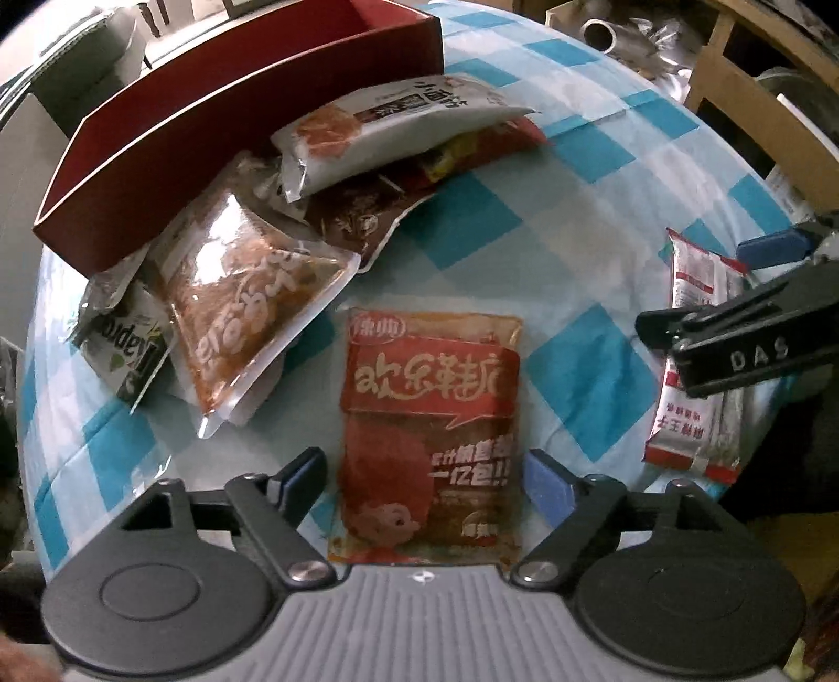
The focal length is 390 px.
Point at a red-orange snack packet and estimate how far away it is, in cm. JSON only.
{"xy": [429, 467], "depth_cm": 14.0}
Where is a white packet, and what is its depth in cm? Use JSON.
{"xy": [368, 129], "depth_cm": 16.6}
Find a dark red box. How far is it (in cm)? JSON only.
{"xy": [147, 152], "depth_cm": 15.5}
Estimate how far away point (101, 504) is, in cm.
15.2
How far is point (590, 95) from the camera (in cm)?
22.9
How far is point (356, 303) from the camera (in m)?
0.179
